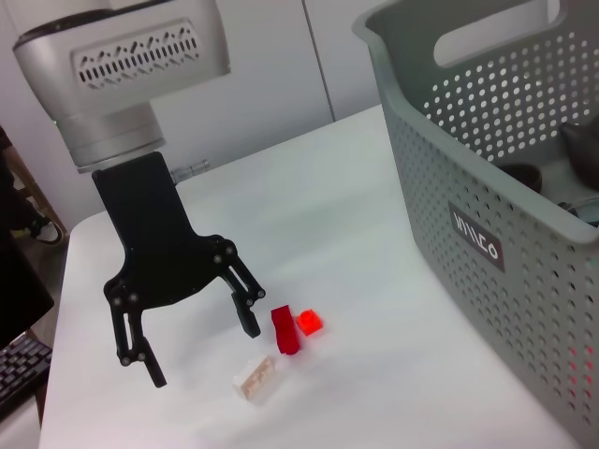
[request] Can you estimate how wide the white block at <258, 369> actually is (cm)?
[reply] 1.6
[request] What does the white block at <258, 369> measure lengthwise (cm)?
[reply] 3.5
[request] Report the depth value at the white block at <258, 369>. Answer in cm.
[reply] 40.4
